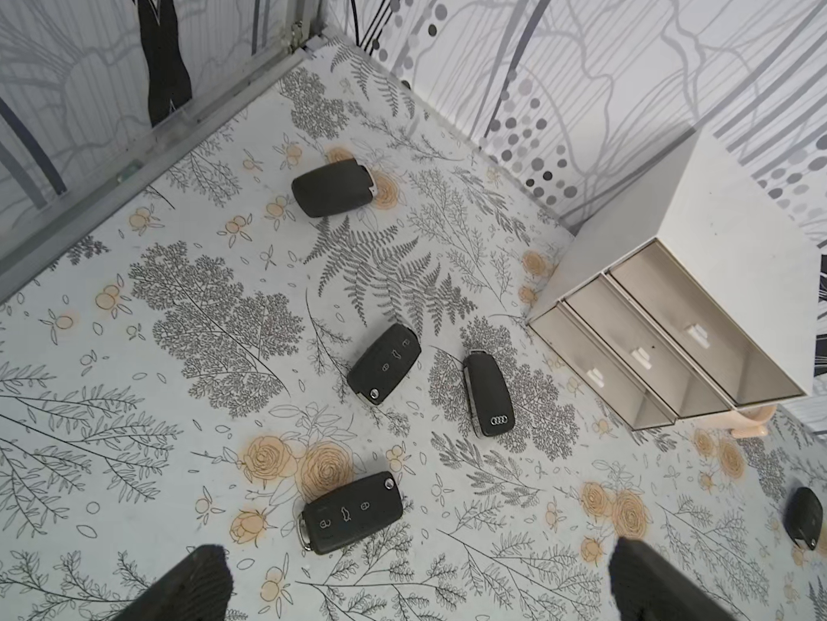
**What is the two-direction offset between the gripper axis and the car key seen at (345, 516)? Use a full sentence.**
In the end effector's frame, pointing the fingers straight at the car key seen at (345, 516) calls for a shift of 1.7 in to the left and 5.1 in down.

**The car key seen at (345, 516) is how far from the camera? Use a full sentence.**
Along the camera's viewing axis, the car key seen at (345, 516) is 10.3 in out.

